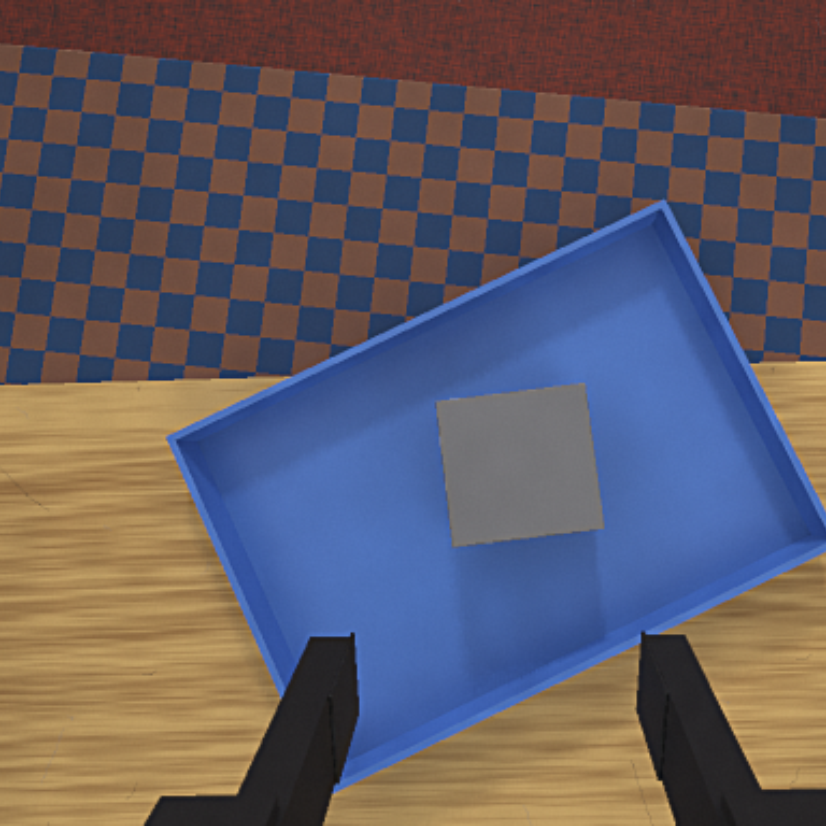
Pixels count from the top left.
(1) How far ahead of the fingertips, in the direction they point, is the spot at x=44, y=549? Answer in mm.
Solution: 116 mm
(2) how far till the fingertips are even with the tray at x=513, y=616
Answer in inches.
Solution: 3.9 in
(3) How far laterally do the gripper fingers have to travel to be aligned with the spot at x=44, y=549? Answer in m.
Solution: 0.199 m to the left
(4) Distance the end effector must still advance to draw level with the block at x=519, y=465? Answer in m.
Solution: 0.087 m
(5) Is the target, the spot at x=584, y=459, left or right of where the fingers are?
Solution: right
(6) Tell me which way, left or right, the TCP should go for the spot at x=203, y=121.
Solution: left
